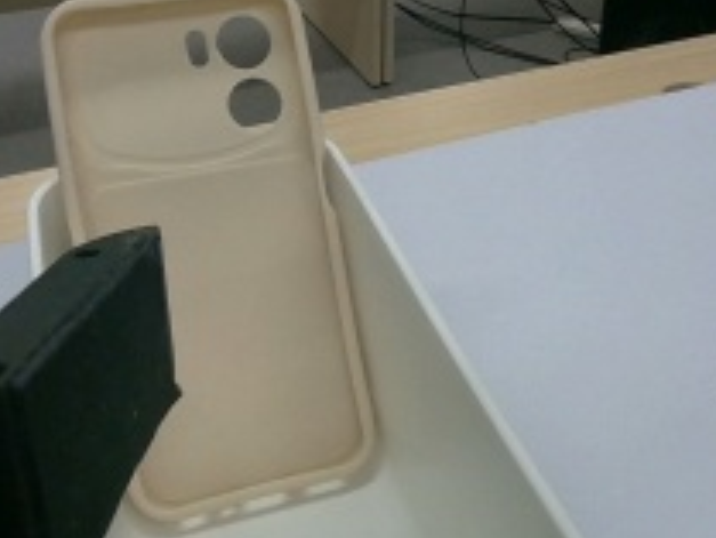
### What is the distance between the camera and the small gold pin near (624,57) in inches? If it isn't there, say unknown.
unknown

### the depth at the point at (286,183) in inches?
9.9

### Where along the depth axis is the phone case near (214,231), counting from the camera in inches? If it isn't there, say unknown.
9.8

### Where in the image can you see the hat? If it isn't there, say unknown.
unknown

